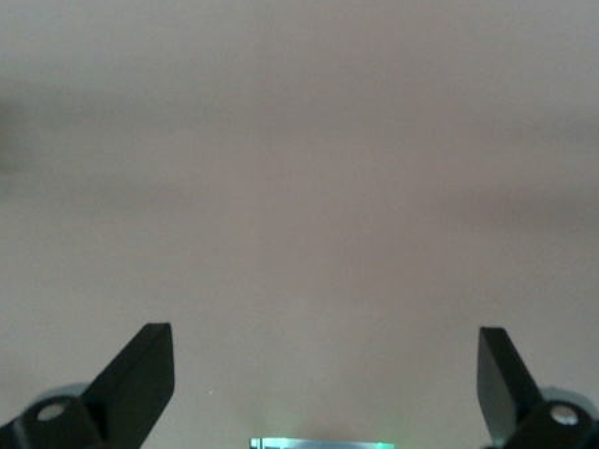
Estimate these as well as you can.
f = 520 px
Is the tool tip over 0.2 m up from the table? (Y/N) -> Y
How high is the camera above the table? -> 0.550 m
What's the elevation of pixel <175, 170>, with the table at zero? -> 0.000 m
